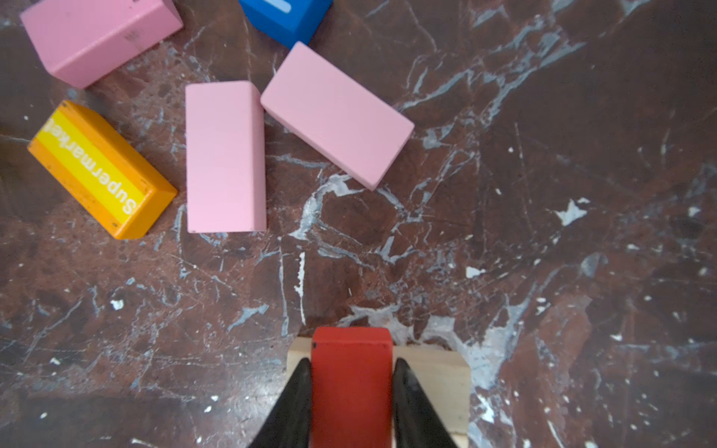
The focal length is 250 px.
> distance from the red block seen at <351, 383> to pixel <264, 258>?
6.5cm.
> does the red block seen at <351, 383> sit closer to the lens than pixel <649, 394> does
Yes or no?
Yes.
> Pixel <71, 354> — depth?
12.6cm.
